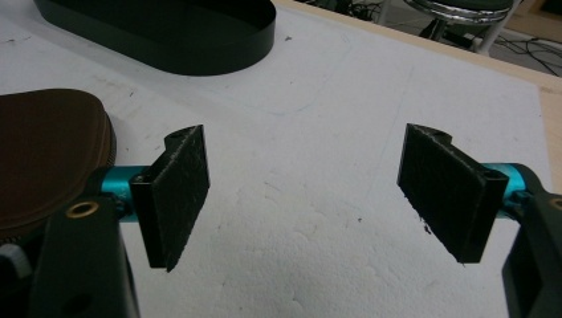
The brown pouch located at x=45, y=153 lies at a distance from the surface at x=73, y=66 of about six inches.
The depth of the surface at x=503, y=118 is ten inches.
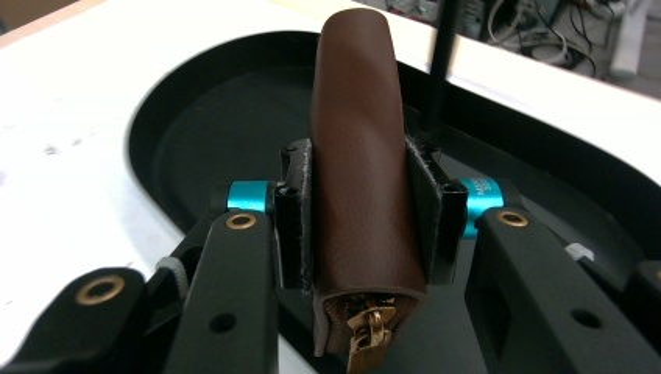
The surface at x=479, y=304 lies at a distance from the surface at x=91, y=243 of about eight inches.
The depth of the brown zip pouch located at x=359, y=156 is four inches.
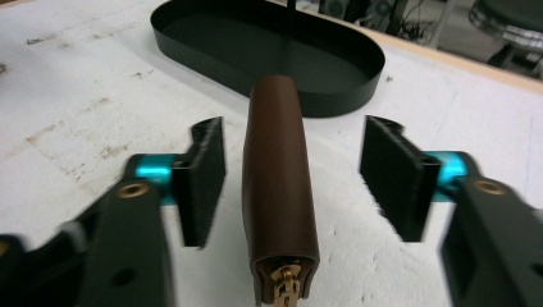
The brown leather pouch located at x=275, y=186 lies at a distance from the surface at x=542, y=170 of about ten inches.
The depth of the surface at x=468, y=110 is eleven inches.
